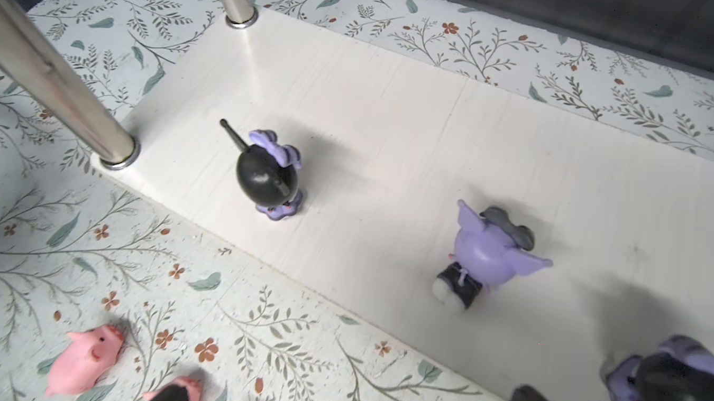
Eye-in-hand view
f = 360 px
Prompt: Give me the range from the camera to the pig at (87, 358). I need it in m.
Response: Approx. 0.245 metres

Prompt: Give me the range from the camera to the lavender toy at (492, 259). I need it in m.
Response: Approx. 0.188 metres

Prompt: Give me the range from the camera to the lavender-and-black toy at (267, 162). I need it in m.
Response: Approx. 0.197 metres

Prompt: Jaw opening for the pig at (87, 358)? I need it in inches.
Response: Approx. 1.2 inches

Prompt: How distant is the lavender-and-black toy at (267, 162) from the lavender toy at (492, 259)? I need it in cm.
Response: Approx. 13.1 centimetres

